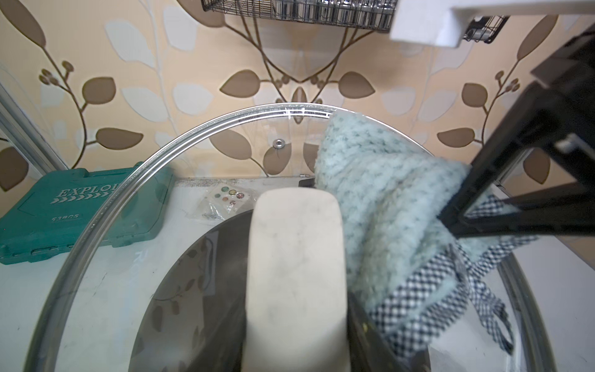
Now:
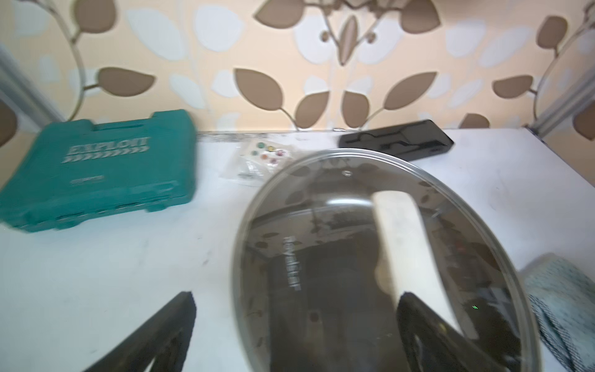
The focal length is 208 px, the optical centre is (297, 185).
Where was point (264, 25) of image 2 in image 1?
[228, 96]
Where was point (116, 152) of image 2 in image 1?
[96, 195]
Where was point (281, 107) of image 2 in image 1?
[250, 157]
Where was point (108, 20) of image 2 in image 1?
[109, 95]
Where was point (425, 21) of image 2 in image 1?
[361, 89]
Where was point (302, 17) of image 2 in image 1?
[259, 90]
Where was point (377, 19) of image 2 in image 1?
[321, 89]
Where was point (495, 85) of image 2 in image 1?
[440, 136]
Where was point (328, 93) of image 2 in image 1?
[290, 145]
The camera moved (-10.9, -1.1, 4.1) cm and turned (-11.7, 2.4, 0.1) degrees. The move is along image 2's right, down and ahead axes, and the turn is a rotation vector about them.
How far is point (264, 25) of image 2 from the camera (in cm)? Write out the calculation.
Match in image 1: (228, 96)
Lens distortion: small, but non-square pixels can throw off triangulation
Estimated depth ≈ 35.6 cm
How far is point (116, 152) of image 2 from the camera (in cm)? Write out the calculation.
Match in image 1: (96, 195)
Lens distortion: small
Corrected for the turn = (96, 195) rotated by (11.7, -2.4, -0.1) degrees = (76, 152)
Disparity in x = 76 - 116 = -40 px
Pixels from centre = 76 - 297 = -221 px
Depth = (focal length × move right - pixels from centre × move ahead) / disparity = (208 × (-10.9) - (-221) × 4.1) / (-40) = (-2267.2 - (-906.1)) / (-40) = -1361.1 / (-40) = 34.0 cm
